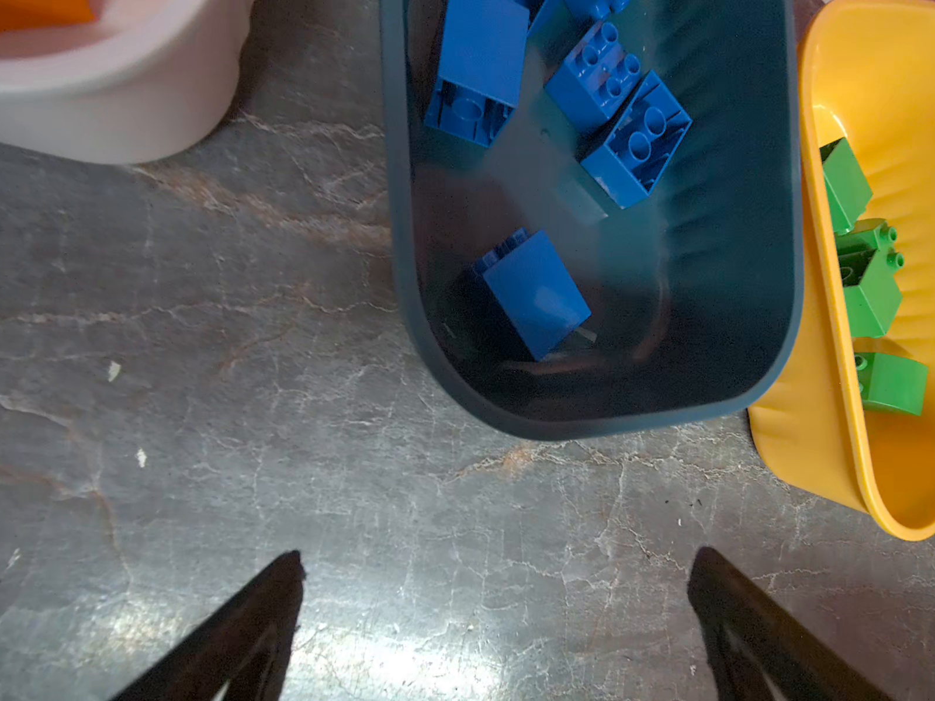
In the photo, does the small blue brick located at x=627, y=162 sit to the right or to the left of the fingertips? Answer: right
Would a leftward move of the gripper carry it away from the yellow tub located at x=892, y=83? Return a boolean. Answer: true
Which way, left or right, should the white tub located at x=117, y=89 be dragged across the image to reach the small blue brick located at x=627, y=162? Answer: right
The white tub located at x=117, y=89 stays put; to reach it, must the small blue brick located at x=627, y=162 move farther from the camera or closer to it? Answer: closer
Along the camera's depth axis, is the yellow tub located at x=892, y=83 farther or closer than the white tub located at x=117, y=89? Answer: farther
